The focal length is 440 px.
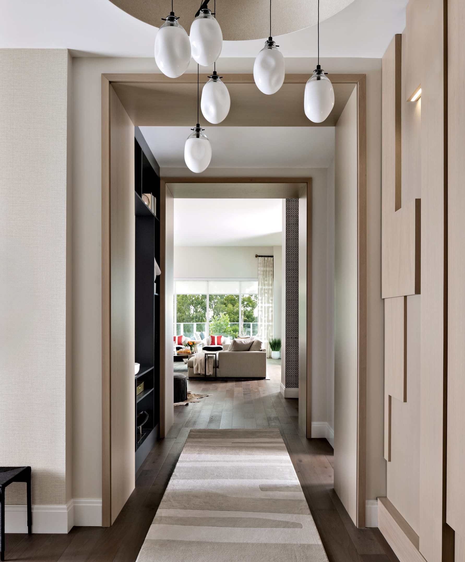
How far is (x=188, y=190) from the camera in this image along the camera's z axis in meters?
4.72

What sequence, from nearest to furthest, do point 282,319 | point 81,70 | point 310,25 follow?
point 310,25 < point 81,70 < point 282,319

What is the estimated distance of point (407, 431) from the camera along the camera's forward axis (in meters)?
2.17

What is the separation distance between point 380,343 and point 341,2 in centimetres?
169

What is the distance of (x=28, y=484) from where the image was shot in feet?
7.57

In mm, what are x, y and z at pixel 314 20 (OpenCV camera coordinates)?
(384, -1227, 2096)

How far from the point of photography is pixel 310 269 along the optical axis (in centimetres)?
438

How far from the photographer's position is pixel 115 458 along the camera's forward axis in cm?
254

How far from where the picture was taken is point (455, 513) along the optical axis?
5.34 feet

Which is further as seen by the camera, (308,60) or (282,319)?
(282,319)

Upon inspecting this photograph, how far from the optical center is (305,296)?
448 centimetres

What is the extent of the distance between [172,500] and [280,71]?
2.49 meters

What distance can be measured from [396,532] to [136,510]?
4.81ft

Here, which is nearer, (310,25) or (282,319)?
(310,25)

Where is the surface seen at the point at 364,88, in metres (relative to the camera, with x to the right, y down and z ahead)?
(0.74, -1.08, 2.49)

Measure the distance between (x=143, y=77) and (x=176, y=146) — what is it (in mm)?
1399

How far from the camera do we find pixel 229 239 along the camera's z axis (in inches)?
438

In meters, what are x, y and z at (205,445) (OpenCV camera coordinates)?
(-0.24, 1.47, 3.99)

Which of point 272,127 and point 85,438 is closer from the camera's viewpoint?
point 85,438

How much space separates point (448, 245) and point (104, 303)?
174 centimetres

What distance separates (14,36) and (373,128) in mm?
1970

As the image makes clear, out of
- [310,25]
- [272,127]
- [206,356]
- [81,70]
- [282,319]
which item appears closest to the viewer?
[310,25]

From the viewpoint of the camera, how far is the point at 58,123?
95.7 inches
